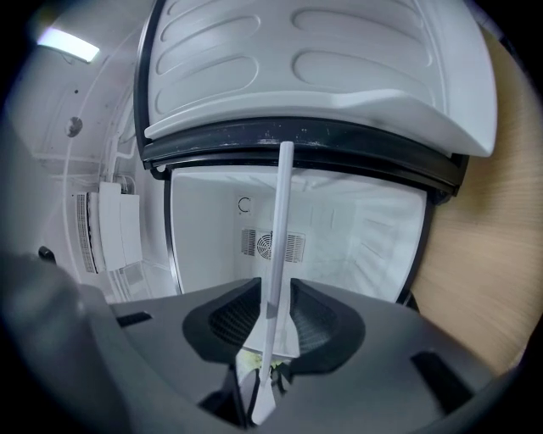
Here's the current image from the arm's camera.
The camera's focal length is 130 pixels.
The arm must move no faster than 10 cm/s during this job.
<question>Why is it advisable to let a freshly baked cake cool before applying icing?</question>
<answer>The icing may melt and slide off if the cake is still warm.</answer>
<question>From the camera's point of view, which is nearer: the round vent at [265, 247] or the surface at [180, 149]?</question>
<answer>The surface at [180, 149]</answer>
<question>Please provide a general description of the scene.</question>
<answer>The photograph shows a wide-angle view into an open white compartment with a dark rim and a vent inside. A grey gripper with black fingers is visible at the bottom, with a long white stick extending across the centre of the view. A wood-toned surface lies to the right, and a bright light is visible at the upper left.</answer>
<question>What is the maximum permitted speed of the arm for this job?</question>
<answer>10 cm/s</answer>
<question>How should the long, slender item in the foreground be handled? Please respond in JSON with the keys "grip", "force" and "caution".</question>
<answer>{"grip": "hold it securely between the two fingers", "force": "gentle", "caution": "avoid striking the surrounding edges"}</answer>
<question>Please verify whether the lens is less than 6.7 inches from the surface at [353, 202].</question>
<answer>No</answer>
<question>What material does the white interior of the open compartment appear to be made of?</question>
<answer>Smooth, glossy plastic</answer>
